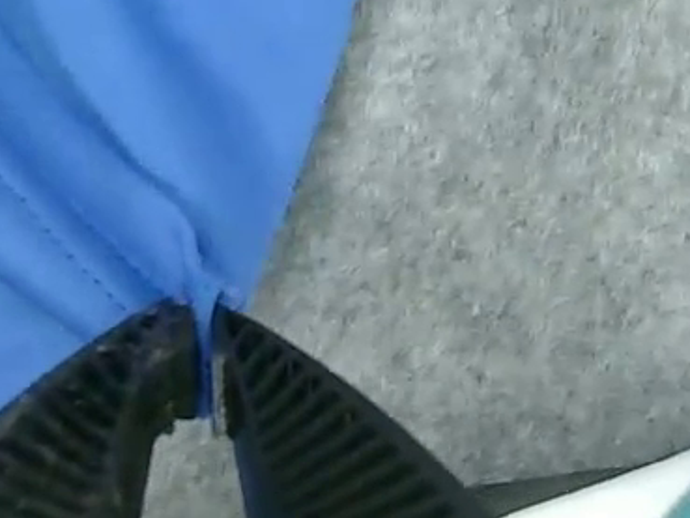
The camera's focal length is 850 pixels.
Question: Please give distance of point (374, 421) from point (296, 259). Answer in inches. Answer in JSON.
Answer: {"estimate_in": 3}

Question: What's the depth of point (554, 414) in this frame in inches? Answer in JSON.
Answer: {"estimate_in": 9}

Question: farther from camera: point (296, 259) or point (374, 421)? Answer in JSON.
Answer: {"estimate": "point (296, 259)"}

Question: Judging from the image, how far is point (341, 277) from point (584, 103) in inches? Answer in JSON.
Answer: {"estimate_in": 3}

Question: Could you tell me how far apart point (369, 154) and point (591, 339) really are in inches? Answer in JSON.
Answer: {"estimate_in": 3}

Question: From the camera, how far is point (591, 339) in inches? Answer in JSON.
Answer: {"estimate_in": 9}

Question: Find the distance between point (341, 277) and the camera. Answer in inches. Answer in JSON.
Answer: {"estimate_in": 8}

Question: How far does the camera sit from point (584, 103) in inches? Answer in JSON.
Answer: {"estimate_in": 8}

